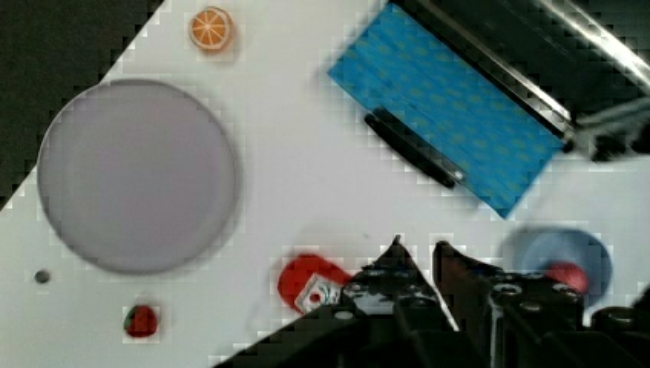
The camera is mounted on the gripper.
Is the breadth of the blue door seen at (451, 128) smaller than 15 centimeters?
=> Yes
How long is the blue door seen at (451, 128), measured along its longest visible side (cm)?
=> 26.2 centimeters
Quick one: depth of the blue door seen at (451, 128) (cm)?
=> 55.5 centimeters
